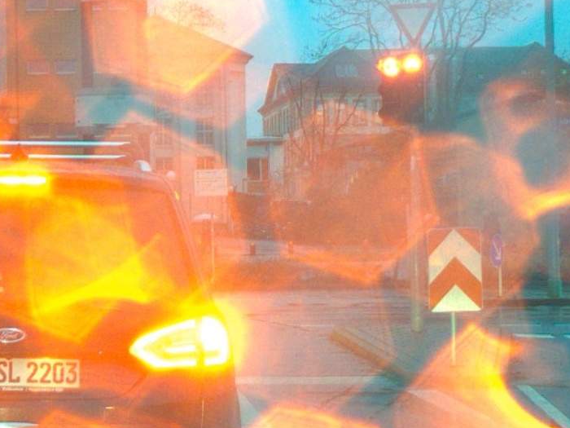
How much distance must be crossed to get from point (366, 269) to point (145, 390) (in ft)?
27.1

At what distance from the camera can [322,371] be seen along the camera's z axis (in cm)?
1274

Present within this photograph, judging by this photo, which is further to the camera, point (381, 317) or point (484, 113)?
point (484, 113)

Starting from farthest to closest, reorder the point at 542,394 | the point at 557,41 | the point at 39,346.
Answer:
the point at 557,41 > the point at 542,394 > the point at 39,346

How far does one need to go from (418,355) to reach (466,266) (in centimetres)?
93

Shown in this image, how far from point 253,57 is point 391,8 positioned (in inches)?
66.6

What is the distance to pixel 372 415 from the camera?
12.7 metres

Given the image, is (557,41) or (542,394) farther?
(557,41)

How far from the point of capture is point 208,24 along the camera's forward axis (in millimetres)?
15930

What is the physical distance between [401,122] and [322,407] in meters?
2.69

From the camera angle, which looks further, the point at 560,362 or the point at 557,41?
the point at 557,41

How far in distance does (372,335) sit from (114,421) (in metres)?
8.31

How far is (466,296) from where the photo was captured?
12786mm

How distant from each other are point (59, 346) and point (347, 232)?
8.31 meters

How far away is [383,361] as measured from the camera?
41.9 ft

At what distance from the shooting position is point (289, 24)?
15.9 metres

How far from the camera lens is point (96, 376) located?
4.63 meters

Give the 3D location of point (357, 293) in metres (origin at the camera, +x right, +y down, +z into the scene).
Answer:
(0.68, 0.72, 12.81)

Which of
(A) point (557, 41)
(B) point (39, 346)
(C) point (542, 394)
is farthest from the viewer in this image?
(A) point (557, 41)

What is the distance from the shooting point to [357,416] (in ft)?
41.5

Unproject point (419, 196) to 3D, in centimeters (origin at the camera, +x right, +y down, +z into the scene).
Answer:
(127, -16, 1283)

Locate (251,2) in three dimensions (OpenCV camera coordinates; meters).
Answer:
(-0.41, -2.43, 15.93)

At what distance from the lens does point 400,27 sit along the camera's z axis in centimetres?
1583
